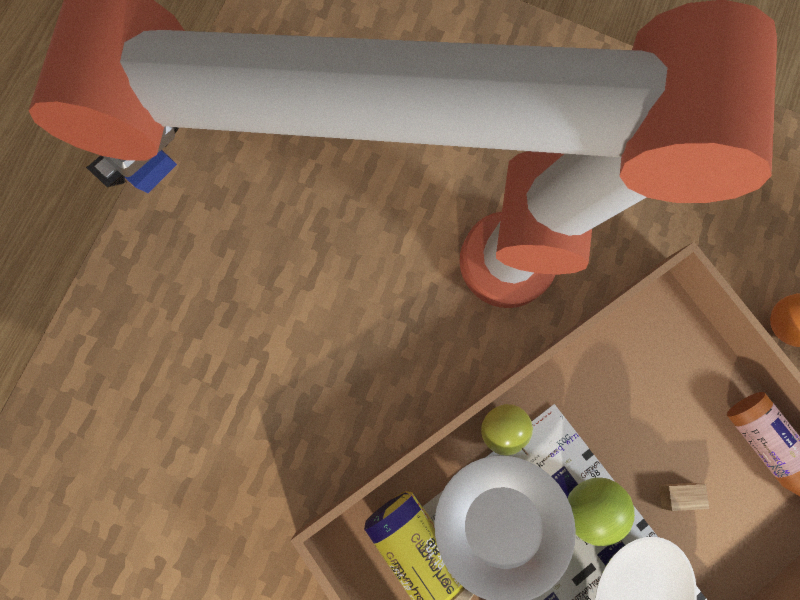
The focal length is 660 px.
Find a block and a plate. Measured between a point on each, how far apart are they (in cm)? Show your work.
Block: pixel (683, 496), depth ≈ 80.2 cm
Plate: pixel (505, 529), depth ≈ 75.0 cm
Gap in the image plane ≈ 22.5 cm
Depth gap = 80.2 - 75.0 = 5.2 cm
Straight-line distance = √(gap in the image plane² + depth gap²) = √(22.5² + 5.2²) = 23.1 cm
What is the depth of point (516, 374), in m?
0.774
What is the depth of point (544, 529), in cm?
74.6
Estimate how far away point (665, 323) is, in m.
0.876
